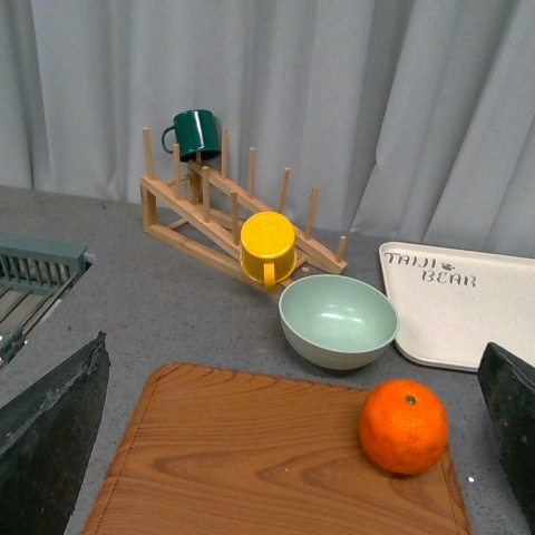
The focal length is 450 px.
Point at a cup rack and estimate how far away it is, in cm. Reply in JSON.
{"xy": [174, 200], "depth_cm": 67.5}
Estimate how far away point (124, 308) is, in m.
0.58
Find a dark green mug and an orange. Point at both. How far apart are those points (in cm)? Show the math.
Dark green mug: at (194, 125), depth ≈ 69.3 cm
Orange: at (404, 417), depth ≈ 36.2 cm
Difference across the image ≈ 40.8 cm
Depth difference = 69.3 − 36.2 = 33.1 cm
Straight-line distance = √(difference across the image² + depth difference²) = √(40.8² + 33.1²) = 52.5 cm
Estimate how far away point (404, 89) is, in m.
0.63
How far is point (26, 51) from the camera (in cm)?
73.6
